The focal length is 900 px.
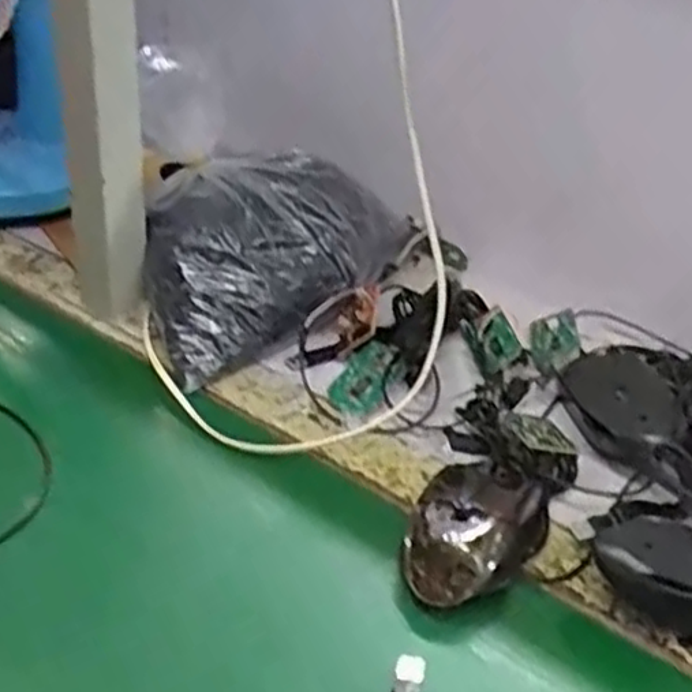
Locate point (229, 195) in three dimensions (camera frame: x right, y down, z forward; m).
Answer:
(-0.088, -0.114, 0.688)

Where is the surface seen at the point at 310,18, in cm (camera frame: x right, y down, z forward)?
(-3.1, -28.0, 78.1)

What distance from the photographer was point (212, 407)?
624mm

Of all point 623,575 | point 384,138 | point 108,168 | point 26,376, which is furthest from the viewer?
point 384,138

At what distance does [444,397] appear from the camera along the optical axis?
0.647 meters

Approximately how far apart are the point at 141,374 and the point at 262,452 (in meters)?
0.122

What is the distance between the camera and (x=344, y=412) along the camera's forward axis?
2.030 ft

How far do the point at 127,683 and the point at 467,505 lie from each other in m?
0.215

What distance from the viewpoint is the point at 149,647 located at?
0.498 meters

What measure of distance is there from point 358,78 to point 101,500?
538 millimetres

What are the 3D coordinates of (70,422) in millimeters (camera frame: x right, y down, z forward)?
(-190, 53, 617)

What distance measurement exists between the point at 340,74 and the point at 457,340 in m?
0.314

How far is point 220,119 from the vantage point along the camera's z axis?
758 mm

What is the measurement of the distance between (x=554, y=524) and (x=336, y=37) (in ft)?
1.628

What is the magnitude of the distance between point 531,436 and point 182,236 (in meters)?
0.286

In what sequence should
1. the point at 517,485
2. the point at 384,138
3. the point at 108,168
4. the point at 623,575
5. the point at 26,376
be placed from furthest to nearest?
the point at 384,138
the point at 26,376
the point at 108,168
the point at 517,485
the point at 623,575

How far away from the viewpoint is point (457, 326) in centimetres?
72.9

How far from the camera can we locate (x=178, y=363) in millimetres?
639

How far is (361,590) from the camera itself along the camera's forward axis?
1.647 feet

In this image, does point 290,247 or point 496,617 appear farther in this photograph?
point 290,247

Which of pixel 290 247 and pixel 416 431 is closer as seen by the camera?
pixel 416 431

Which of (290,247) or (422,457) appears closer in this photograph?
(422,457)

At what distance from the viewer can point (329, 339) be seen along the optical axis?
26.67 inches
